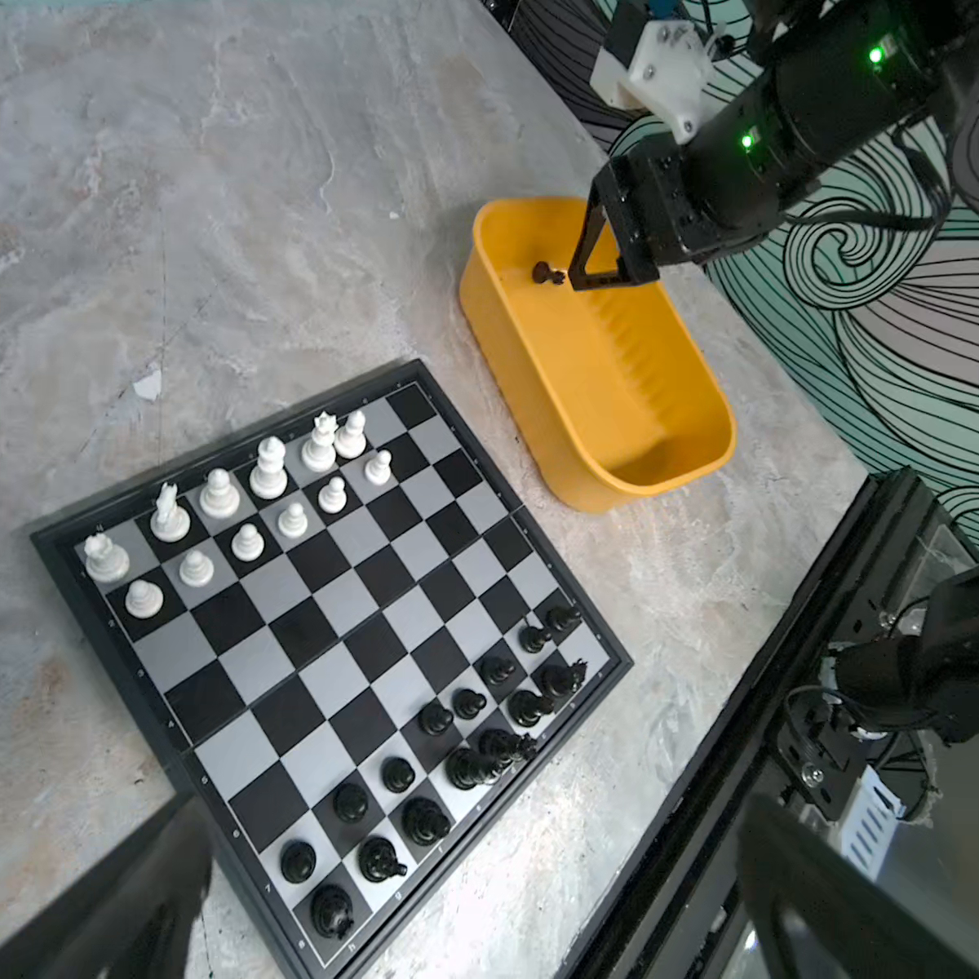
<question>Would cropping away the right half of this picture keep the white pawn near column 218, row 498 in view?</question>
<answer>yes</answer>
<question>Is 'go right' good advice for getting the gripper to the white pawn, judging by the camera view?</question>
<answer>no</answer>
